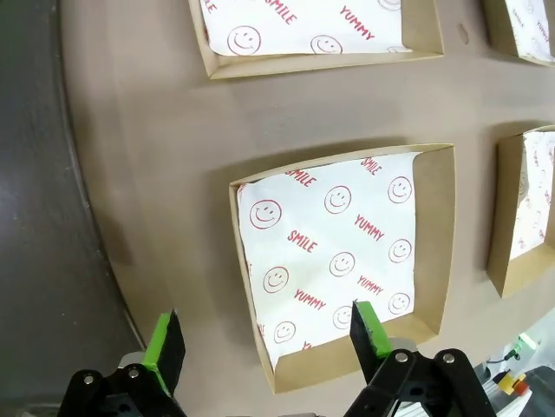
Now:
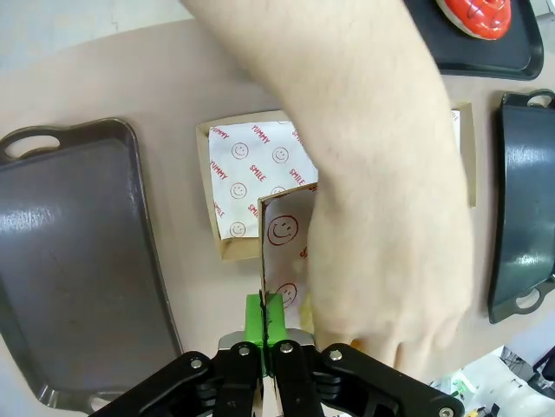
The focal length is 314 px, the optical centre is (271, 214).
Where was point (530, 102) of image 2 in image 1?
out of view
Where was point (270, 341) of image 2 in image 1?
on the gripper
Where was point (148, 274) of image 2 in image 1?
[58, 155]
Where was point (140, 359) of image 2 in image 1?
[69, 345]
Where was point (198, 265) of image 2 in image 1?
[159, 125]
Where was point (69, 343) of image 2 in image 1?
out of view
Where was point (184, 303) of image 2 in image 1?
[133, 219]
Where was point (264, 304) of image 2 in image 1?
on the gripper
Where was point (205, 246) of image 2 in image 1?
[174, 81]
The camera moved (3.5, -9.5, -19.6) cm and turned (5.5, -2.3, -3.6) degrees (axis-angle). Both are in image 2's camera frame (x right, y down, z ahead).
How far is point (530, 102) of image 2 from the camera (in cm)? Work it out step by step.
Match in image 1: out of view, so can't triangulate
Estimated depth: about 38.3 cm
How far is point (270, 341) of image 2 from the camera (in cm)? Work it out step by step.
Match in image 1: it moves with the camera, so can't triangulate
Estimated depth: about 11.3 cm
